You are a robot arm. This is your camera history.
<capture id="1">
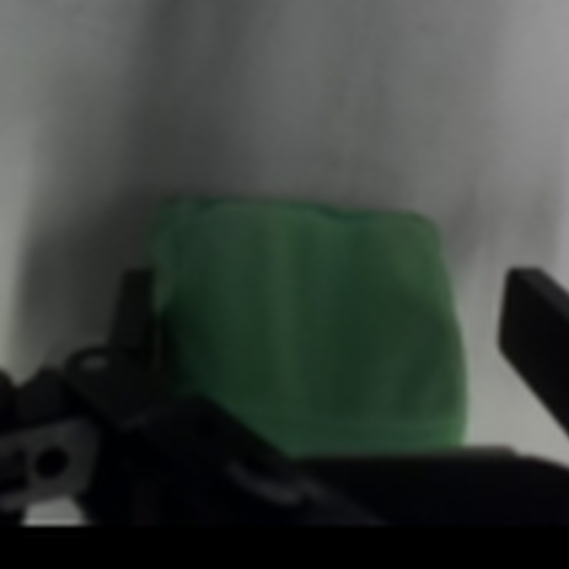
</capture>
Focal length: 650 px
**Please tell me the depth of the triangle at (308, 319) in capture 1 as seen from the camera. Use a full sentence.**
The estimated depth of the triangle at (308, 319) in capture 1 from the camera is 15.6 cm.

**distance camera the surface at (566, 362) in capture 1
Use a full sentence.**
Seen from the camera, the surface at (566, 362) in capture 1 lies at a depth of 13.5 cm.

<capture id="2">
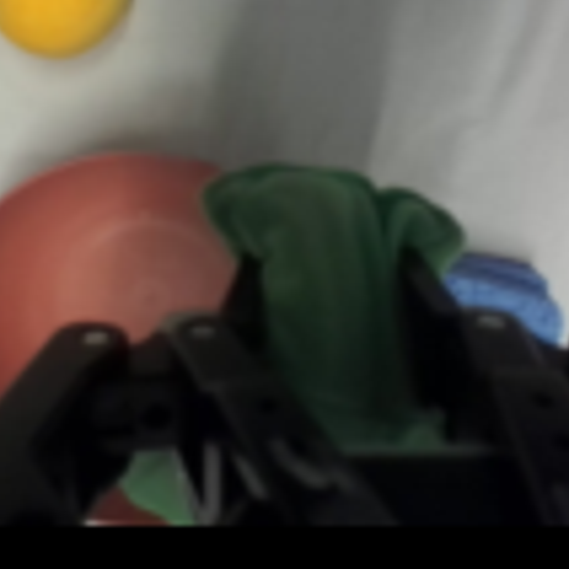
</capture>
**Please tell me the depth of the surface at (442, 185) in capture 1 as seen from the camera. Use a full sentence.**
Along the camera's viewing axis, the surface at (442, 185) in capture 1 is 19.7 cm out.

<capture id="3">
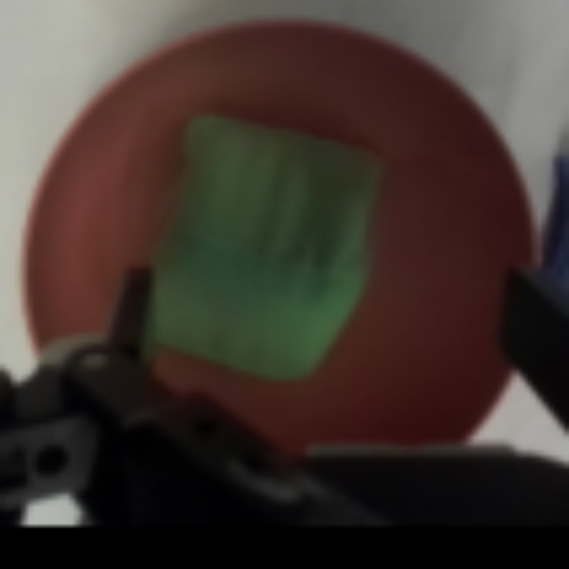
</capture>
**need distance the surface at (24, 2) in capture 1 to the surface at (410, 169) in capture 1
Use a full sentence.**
The actual distance between the surface at (24, 2) in capture 1 and the surface at (410, 169) in capture 1 is close to 11.9 cm.

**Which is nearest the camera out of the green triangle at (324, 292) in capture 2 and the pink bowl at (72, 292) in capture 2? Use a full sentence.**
Of the two, the green triangle at (324, 292) in capture 2 and the pink bowl at (72, 292) in capture 2, the one nearest the camera is the green triangle.

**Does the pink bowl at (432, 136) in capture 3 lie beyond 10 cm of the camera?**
Yes.

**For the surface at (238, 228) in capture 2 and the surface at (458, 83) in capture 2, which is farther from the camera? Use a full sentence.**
Out of the surface at (238, 228) in capture 2 and the surface at (458, 83) in capture 2, the one further from the camera is the surface at (458, 83) in capture 2.

